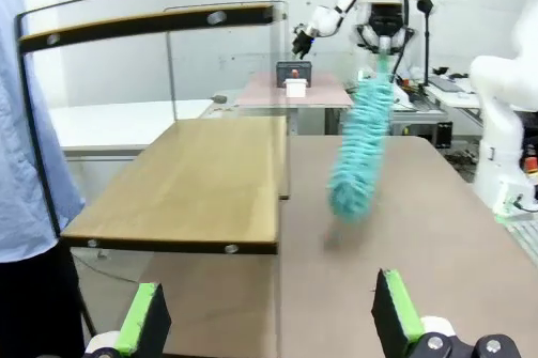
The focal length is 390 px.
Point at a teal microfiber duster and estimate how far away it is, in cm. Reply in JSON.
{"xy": [366, 126], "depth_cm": 59.4}
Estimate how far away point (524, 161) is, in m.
0.966
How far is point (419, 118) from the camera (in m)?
1.874
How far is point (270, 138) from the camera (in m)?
0.560
